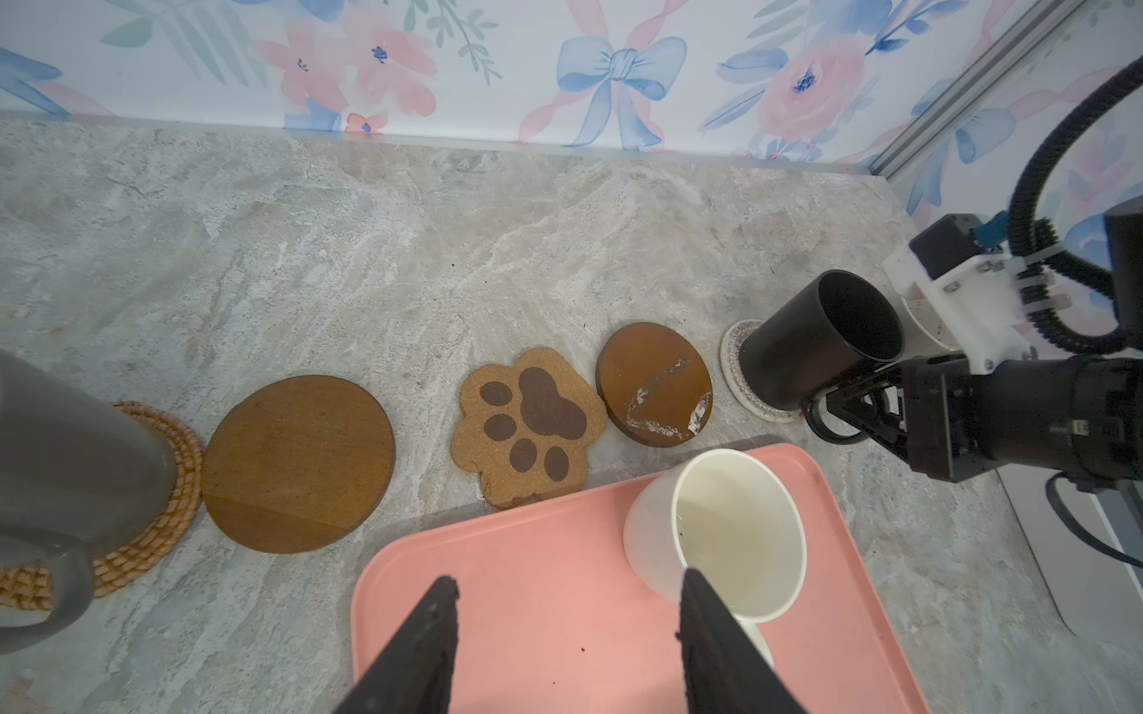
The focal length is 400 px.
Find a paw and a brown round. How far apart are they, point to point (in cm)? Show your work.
Paw: pixel (528, 426), depth ≈ 30.5 cm
Brown round: pixel (296, 460), depth ≈ 25.4 cm
Difference across the image ≈ 14.3 cm
Depth difference = 30.5 − 25.4 = 5.1 cm
Total distance = √(difference across the image² + depth difference²) = √(14.3² + 5.1²) = 15.2 cm
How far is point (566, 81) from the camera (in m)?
0.416
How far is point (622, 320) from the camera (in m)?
0.373
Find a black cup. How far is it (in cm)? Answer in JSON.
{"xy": [816, 345], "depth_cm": 31.7}
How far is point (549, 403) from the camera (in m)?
0.316
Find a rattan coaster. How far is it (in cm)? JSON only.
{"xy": [183, 501], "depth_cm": 23.6}
